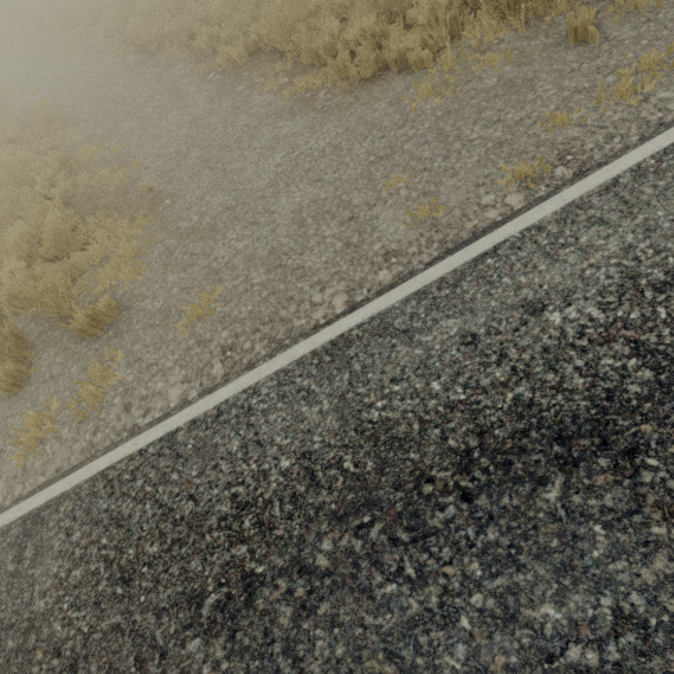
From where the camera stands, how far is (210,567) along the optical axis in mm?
3308

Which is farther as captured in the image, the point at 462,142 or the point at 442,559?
the point at 462,142

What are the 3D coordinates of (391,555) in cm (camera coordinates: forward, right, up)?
(288, 35, -143)

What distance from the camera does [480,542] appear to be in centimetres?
273

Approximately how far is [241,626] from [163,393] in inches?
100

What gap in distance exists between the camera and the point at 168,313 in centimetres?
550

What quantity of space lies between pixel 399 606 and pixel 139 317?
4567 millimetres

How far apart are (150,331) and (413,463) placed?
12.3 feet

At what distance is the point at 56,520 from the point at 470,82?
267 inches

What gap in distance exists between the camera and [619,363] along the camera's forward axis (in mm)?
3018

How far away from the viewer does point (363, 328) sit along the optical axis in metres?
4.06

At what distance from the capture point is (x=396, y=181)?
5149mm

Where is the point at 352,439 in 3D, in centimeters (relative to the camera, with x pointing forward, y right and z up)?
(346, 12, -81)

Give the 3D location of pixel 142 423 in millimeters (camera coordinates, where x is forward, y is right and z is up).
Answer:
(4638, -2039, -906)

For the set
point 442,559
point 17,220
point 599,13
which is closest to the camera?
point 442,559

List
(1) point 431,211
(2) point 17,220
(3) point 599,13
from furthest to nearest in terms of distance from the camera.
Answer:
(2) point 17,220
(3) point 599,13
(1) point 431,211

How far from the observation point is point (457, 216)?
15.1 ft

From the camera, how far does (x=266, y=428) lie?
3836 mm

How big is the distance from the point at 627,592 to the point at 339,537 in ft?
5.57

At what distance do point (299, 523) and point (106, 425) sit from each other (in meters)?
2.77

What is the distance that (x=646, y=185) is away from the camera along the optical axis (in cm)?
376

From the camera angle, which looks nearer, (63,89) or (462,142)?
(462,142)

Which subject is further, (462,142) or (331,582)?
(462,142)
